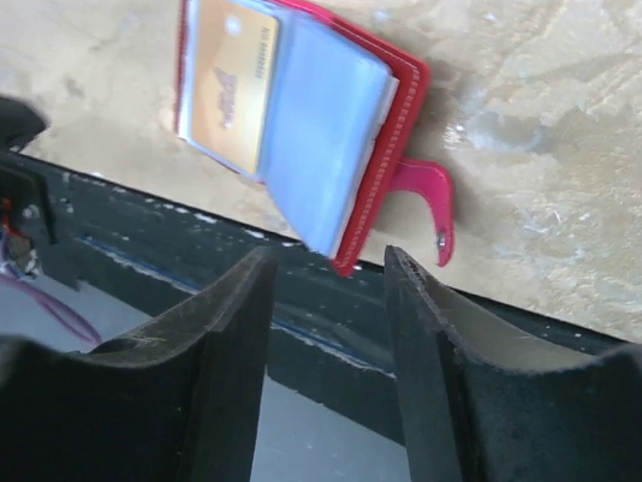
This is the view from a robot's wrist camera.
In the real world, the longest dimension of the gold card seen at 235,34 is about 82 millimetres.
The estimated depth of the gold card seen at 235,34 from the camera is 236 millimetres.
